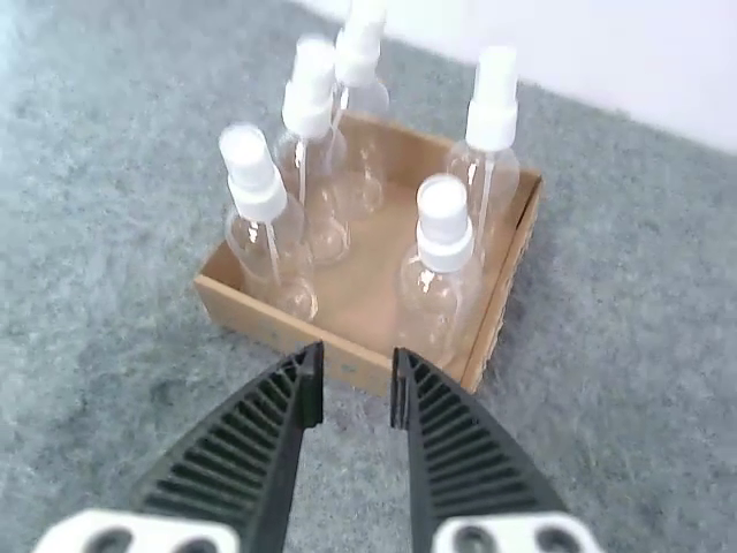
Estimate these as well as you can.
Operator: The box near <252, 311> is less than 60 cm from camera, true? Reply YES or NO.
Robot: YES.
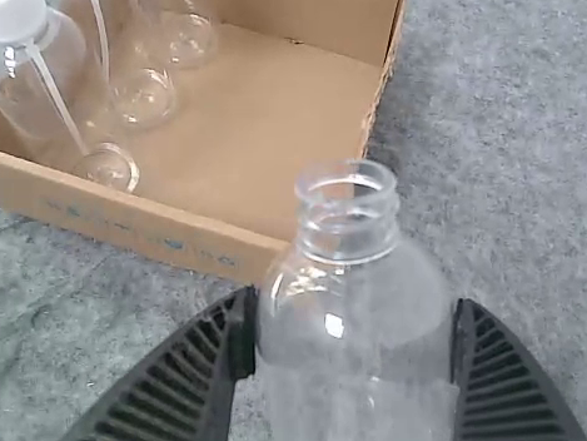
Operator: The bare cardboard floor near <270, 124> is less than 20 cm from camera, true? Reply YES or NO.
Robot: NO.
